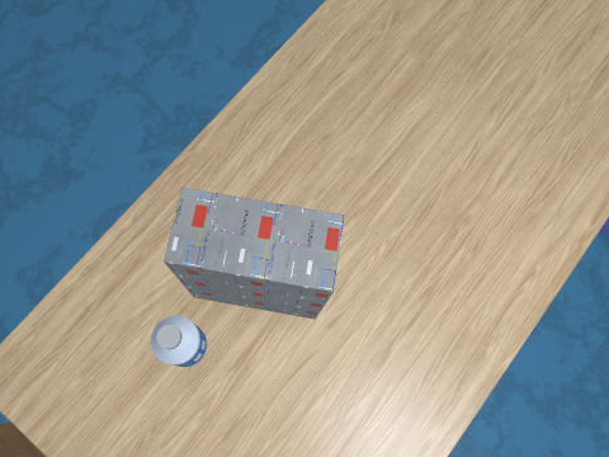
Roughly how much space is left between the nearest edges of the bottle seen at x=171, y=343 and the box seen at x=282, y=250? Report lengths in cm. 4.2
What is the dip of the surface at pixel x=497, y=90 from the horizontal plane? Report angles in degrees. 0
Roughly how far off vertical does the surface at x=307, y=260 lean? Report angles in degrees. 90
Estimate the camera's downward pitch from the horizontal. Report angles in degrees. 73
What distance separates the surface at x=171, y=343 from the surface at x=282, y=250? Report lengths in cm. 19.5
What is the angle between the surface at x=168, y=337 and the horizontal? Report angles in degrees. 0
